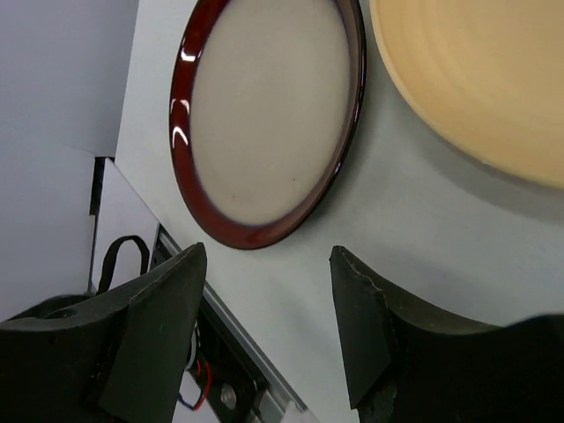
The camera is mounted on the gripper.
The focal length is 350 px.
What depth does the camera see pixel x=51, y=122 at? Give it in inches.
About 17.9 inches.

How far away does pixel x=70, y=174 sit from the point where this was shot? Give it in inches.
About 19.8 inches.

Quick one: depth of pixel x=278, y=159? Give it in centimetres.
About 23.5 centimetres.

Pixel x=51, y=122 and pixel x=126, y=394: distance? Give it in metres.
About 0.495 metres.

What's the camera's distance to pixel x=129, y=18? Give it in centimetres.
About 44.8 centimetres.

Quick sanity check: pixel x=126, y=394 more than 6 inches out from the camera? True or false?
False.

